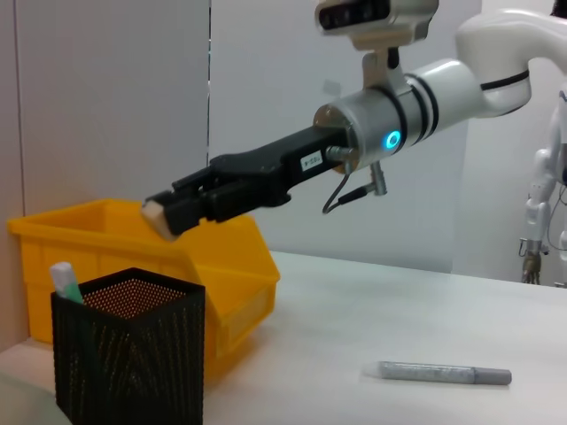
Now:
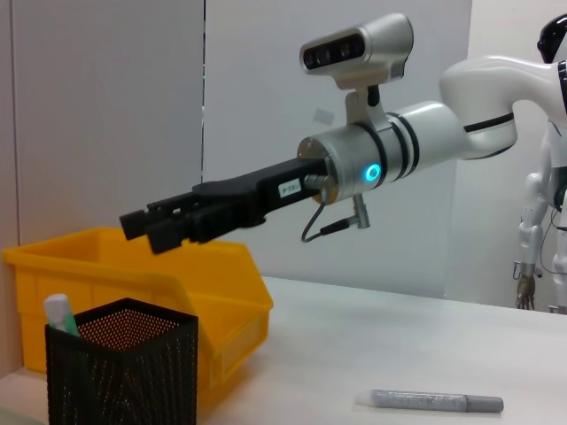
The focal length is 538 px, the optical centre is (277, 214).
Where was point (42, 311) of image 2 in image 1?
[48, 279]
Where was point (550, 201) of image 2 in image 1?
[559, 177]
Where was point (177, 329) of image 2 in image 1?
[184, 299]
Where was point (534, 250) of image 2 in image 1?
[541, 227]
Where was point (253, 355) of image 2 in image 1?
[260, 327]
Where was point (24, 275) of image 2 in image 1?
[29, 245]
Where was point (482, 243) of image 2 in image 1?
[489, 219]
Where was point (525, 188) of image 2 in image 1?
[534, 164]
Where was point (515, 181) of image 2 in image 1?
[523, 157]
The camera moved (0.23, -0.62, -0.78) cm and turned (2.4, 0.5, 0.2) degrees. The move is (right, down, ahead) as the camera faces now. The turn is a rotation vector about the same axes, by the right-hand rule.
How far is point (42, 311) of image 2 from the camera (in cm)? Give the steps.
Match in image 1: (48, 279)
Lens distortion: small
With the camera's turn undone = (48, 279) rotated by (-2.4, -0.5, -0.2) degrees = (41, 303)
Parallax in y = 303 − 311 = -8 px, too small to triangulate
Estimated depth ≈ 50.1 cm
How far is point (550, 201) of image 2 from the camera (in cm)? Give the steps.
Match in image 1: (559, 177)
Lens distortion: small
With the camera's turn undone = (559, 177) rotated by (-2.4, -0.5, -0.2) degrees = (552, 199)
Parallax in x = 552 − 550 = 2 px, too small to triangulate
Estimated depth ≈ 218.6 cm
